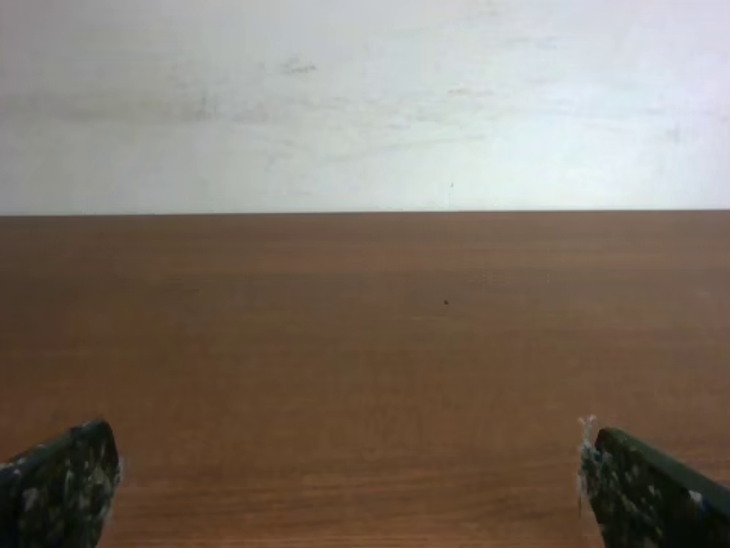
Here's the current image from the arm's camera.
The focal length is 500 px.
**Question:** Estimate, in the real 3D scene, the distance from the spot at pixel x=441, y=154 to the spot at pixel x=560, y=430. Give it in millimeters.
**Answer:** 369mm

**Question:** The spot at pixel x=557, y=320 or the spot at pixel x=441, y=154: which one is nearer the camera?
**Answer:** the spot at pixel x=557, y=320

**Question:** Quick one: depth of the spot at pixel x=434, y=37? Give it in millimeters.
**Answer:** 528mm

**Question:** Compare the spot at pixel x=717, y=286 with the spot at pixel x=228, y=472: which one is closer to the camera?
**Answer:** the spot at pixel x=228, y=472

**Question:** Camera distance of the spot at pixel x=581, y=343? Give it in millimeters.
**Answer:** 397mm

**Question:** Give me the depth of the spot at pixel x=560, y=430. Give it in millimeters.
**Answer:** 318mm

